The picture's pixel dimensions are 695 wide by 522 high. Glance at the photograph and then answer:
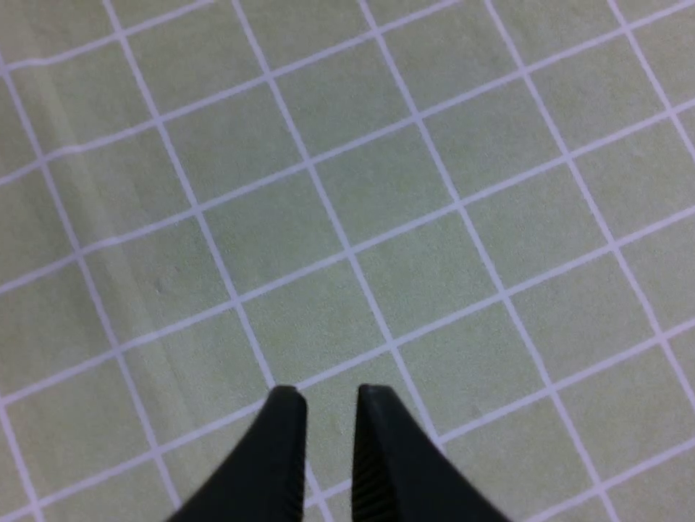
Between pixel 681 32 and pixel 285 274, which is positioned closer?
pixel 285 274

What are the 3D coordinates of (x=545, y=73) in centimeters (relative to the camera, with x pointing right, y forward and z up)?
(8.0, 27.2, 7.6)

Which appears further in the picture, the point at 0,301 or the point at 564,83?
the point at 564,83

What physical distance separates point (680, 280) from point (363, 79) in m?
0.148

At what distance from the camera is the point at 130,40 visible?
26.3cm

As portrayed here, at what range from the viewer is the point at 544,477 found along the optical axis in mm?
246

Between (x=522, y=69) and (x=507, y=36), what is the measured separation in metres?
0.016

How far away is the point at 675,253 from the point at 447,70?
4.54 inches

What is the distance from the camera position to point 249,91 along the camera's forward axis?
0.263 metres

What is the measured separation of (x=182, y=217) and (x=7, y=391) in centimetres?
9.0

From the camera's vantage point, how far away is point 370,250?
255 millimetres

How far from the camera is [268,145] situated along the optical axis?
25.9 cm

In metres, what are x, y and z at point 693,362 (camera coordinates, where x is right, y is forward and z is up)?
(0.132, 0.257, -0.039)

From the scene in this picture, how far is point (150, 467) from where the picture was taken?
0.235m

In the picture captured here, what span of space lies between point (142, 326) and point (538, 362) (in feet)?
0.493

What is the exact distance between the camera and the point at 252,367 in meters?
0.244

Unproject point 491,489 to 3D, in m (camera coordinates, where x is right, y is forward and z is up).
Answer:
(0.053, 0.243, -0.084)

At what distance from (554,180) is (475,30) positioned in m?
0.070

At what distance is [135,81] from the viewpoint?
260 millimetres

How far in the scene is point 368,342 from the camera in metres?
0.249

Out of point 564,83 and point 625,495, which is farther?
point 564,83
